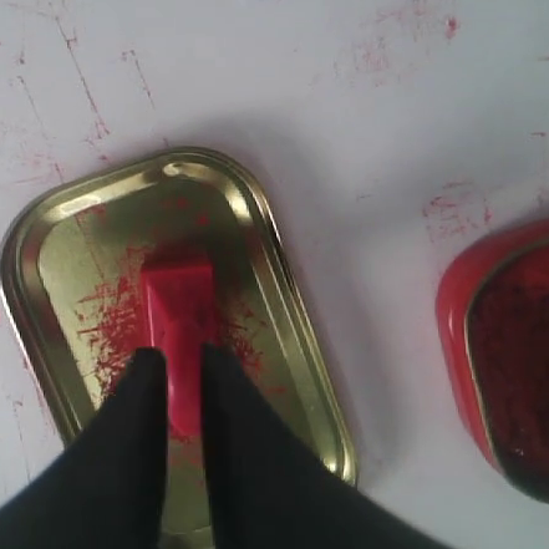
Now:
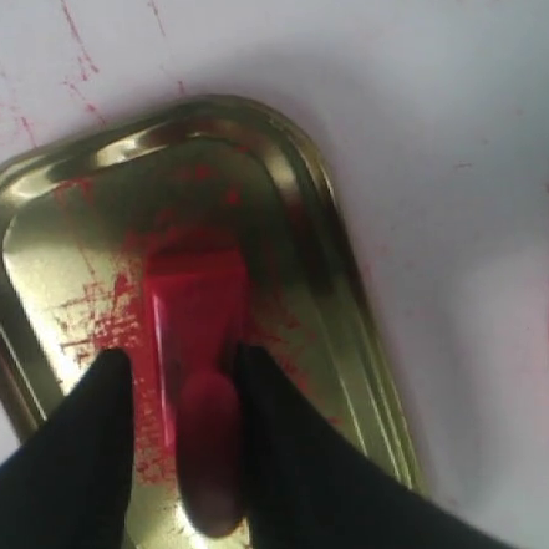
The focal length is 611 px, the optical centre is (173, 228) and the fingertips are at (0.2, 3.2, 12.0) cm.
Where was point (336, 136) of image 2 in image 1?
[274, 176]
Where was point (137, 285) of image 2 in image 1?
[135, 286]
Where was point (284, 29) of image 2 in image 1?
[236, 103]
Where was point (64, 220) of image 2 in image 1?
[82, 238]
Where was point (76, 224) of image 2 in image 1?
[91, 241]
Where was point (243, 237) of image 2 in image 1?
[210, 249]
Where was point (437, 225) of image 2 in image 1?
[348, 240]
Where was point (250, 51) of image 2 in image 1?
[213, 118]
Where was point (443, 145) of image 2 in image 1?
[348, 182]
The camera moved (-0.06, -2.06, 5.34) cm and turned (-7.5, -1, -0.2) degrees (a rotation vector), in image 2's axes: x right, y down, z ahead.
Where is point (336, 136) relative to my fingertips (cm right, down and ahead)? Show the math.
Match in image 1: (274, 176)
Lens distortion: small
With the camera's turn undone = (274, 176) rotated by (7.5, 1, 0.2) degrees = (287, 94)
Parallax in x = 287 - 336 = -49 px
Pixels from centre = 287 - 173 = 114 px
Depth = (focal length * move right - pixels from centre * move ahead) / parallax = (611 * (-0.06) - 114 * 5.34) / (-49) = (-36.66 - 608.76) / (-49) = -645.42 / (-49) = 13.2 cm
Right of the camera = (x - centre x) * depth / focal length = (336 - 173) * 13.2 / 611 = 3.5 cm
Down from the camera = (y - centre y) * depth / focal length = (136 - 228) * 13.2 / 611 = -2.0 cm
Offset = (right, down, depth) - fingertips = (3.5, -2.0, 13.2) - (0.2, 3.2, 12.0) = (3.3, -5.2, 1.2) cm
Between the fingers? no
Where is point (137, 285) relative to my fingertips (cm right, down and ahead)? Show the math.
Match in image 1: (135, 286)
Lens distortion: small
With the camera's turn undone = (135, 286) rotated by (7.5, 1, 0.2) degrees = (146, 206)
Parallax in y = 206 - 285 = -79 px
Pixels from centre = 206 - 228 = -22 px
Depth = (focal length * move down - pixels from centre * move ahead) / parallax = (611 * (-2.06) - (-22) * 5.34) / (-79) = (-1258.66 - (-117.48)) / (-79) = -1141.18 / (-79) = 14.4 cm
Right of the camera = (x - centre x) * depth / focal length = (137 - 173) * 14.4 / 611 = -0.8 cm
Down from the camera = (y - centre y) * depth / focal length = (285 - 228) * 14.4 / 611 = 1.3 cm
Offset = (right, down, depth) - fingertips = (-0.8, 1.3, 14.4) - (0.2, 3.2, 12.0) = (-1.0, -1.9, 2.4) cm
Between the fingers? no
